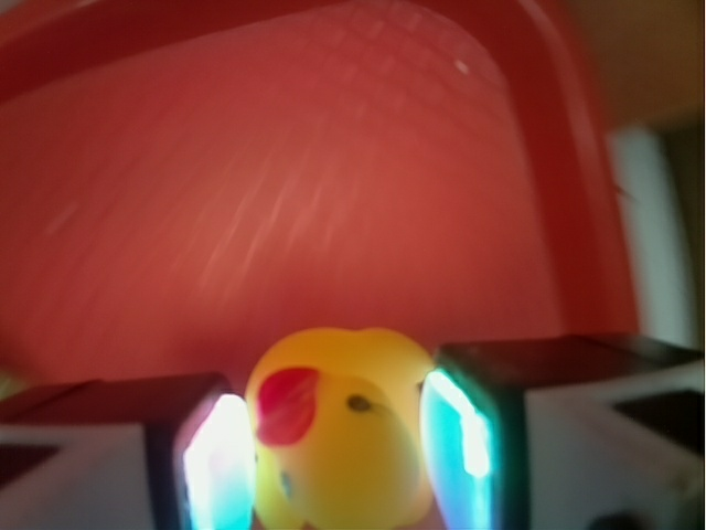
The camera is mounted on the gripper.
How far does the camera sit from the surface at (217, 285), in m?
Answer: Maybe 0.112 m.
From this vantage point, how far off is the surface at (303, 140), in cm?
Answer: That's 11.2 cm.
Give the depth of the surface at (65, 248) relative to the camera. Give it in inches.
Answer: Maybe 4.2 in.
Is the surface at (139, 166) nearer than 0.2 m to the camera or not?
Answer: Yes.
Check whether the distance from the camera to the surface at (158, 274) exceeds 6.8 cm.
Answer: Yes.
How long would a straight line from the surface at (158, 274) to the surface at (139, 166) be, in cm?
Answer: approx 3.3 cm
